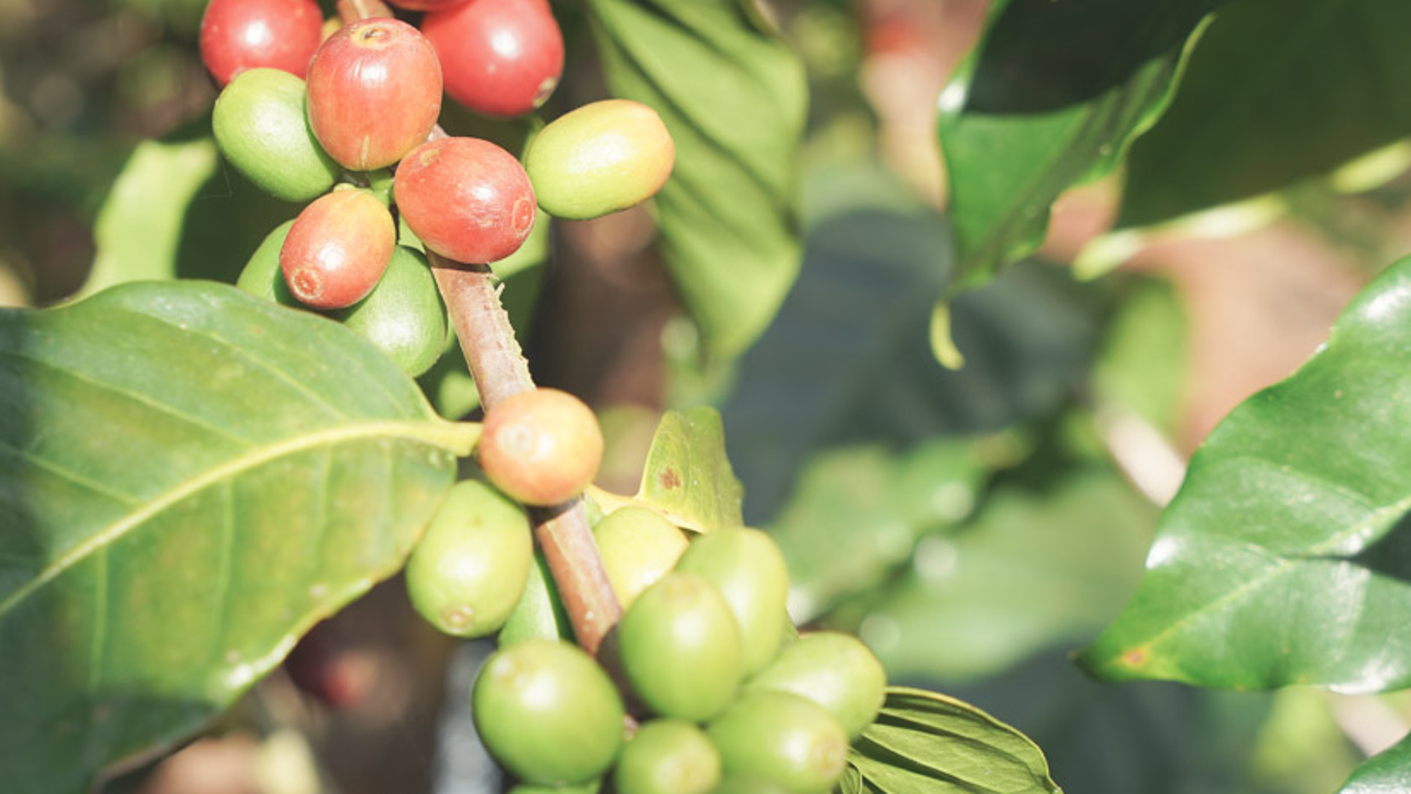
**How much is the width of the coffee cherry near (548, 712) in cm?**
1.4

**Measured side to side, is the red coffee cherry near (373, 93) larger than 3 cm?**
No

